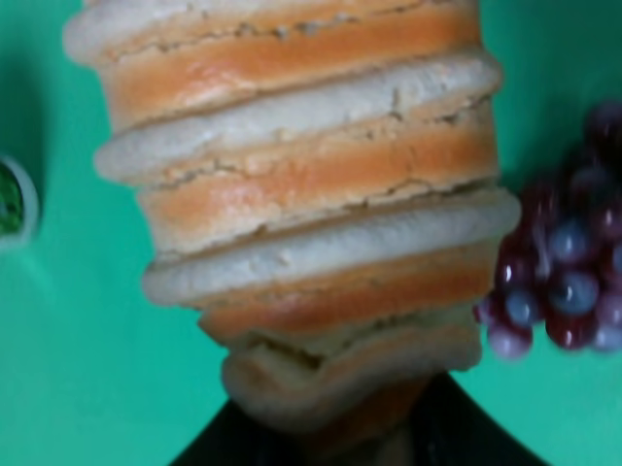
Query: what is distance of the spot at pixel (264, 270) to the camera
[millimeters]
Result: 76 mm.
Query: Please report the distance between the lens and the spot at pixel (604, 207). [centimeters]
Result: 20.1 cm.
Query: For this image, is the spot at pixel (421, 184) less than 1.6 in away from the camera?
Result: No.
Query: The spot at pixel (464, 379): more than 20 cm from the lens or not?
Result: Yes.
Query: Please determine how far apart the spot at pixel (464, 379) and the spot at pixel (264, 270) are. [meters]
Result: 0.230 m.
